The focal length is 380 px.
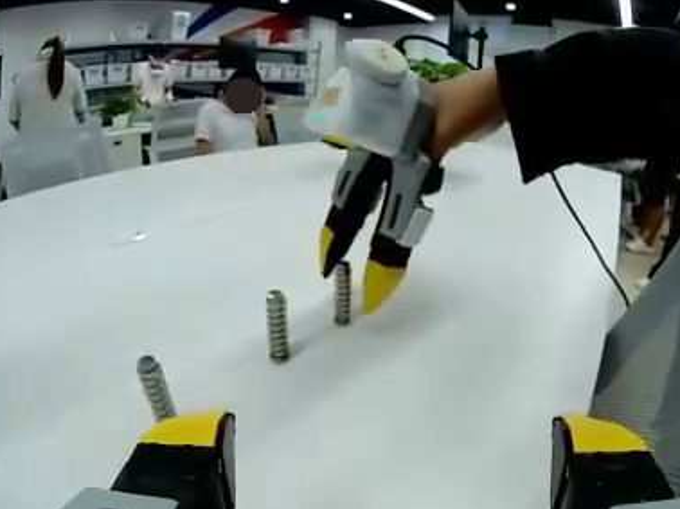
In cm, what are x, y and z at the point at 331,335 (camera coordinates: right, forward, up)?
(-0.8, 32.5, -7.0)

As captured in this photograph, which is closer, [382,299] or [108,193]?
[382,299]

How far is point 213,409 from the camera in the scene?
0.781 feet

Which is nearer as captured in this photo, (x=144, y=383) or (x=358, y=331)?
(x=144, y=383)

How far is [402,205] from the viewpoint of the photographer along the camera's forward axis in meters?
0.28

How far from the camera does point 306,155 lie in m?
1.22

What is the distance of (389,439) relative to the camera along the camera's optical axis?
21.8cm

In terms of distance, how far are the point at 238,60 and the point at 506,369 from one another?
14.121 feet

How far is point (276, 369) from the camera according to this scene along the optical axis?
281 mm

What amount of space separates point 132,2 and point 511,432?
634.3 cm

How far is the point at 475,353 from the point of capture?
29.8 cm

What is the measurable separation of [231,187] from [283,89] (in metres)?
5.86

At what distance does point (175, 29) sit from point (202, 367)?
19.497 feet

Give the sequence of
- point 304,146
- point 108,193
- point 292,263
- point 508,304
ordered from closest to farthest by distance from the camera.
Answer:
point 508,304 < point 292,263 < point 108,193 < point 304,146

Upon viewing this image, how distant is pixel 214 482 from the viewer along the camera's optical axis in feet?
0.26

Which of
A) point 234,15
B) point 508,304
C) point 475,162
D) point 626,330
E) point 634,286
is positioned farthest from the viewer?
point 234,15

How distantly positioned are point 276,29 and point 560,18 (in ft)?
15.22

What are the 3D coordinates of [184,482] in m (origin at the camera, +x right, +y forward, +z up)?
(-0.039, 0.073, -0.053)

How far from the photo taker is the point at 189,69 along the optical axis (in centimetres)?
483.3

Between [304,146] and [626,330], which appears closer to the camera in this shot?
[626,330]

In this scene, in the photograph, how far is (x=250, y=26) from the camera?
5397 millimetres

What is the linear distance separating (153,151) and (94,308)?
286.5cm

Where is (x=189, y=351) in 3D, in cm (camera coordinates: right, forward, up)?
(-12.7, 29.5, -8.0)
